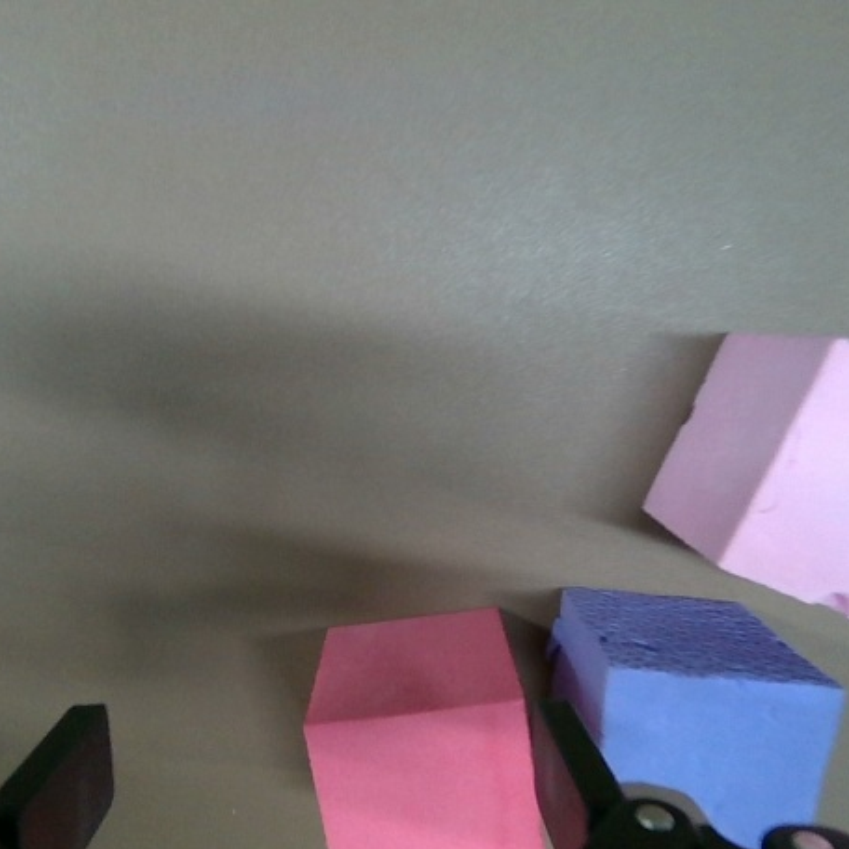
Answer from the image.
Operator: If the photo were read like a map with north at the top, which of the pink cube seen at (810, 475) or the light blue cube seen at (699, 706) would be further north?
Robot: the pink cube
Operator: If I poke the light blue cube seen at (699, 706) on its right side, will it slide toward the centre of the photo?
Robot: yes
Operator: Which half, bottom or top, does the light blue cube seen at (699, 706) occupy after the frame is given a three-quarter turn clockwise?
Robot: top
